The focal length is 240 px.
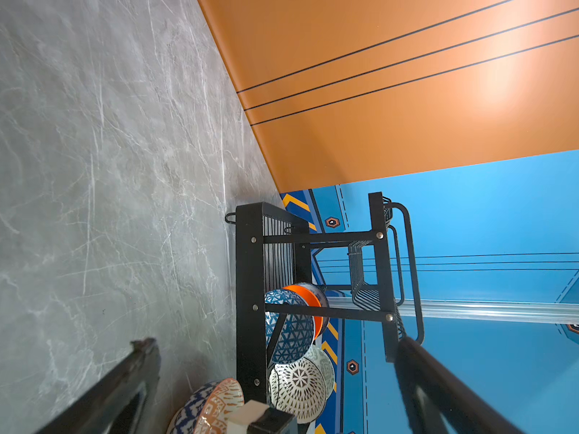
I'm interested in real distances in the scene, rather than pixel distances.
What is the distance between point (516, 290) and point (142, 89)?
1112 mm

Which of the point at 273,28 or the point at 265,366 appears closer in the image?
the point at 265,366

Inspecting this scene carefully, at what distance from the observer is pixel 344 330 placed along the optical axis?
1001 mm

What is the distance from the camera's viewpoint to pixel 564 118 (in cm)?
46.1

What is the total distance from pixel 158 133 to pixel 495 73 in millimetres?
551

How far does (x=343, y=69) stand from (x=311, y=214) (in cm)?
38.2

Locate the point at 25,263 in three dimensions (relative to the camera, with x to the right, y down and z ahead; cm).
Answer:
(-19.5, 3.2, 17.2)

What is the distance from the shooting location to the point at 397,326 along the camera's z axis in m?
0.310

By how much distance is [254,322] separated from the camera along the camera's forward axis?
1.193 ft

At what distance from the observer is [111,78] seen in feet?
0.795

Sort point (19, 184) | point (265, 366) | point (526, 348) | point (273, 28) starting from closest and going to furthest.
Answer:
1. point (19, 184)
2. point (265, 366)
3. point (273, 28)
4. point (526, 348)

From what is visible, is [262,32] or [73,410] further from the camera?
[262,32]

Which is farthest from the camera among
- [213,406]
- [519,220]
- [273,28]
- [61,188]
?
[519,220]

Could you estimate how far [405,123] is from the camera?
511 mm

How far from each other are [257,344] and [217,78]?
0.418 m

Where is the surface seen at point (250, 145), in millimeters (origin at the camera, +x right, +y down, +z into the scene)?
(-86, -145, 517)

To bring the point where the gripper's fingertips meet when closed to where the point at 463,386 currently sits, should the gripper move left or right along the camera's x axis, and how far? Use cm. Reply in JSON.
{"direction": "right", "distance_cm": 5.4}

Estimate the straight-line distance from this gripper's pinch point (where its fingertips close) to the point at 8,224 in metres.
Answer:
0.213

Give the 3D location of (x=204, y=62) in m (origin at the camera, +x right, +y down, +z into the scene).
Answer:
(-0.141, -0.239, 0.391)

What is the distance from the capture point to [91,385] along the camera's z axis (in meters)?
0.206

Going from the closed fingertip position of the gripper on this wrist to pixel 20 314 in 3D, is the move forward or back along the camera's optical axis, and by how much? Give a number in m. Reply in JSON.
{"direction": "forward", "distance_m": 0.073}

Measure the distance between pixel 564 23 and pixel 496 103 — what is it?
11.6cm

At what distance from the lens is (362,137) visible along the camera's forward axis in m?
0.545

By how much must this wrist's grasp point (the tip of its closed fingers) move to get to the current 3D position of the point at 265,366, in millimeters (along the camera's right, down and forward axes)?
(-30, 150, 253)

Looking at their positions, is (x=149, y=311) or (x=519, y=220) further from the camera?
(x=519, y=220)

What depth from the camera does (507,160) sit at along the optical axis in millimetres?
545

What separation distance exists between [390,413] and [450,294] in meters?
0.426
